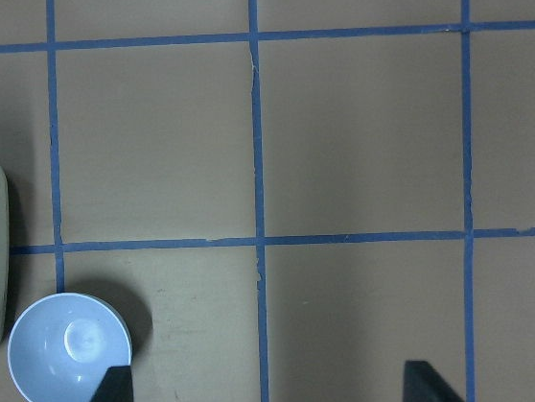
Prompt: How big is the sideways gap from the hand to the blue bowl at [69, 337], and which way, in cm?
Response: That's 21 centimetres left.

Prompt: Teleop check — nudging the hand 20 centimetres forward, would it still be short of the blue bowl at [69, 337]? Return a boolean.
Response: True

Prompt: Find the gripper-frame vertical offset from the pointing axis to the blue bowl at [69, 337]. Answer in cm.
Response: It's 13 centimetres down.

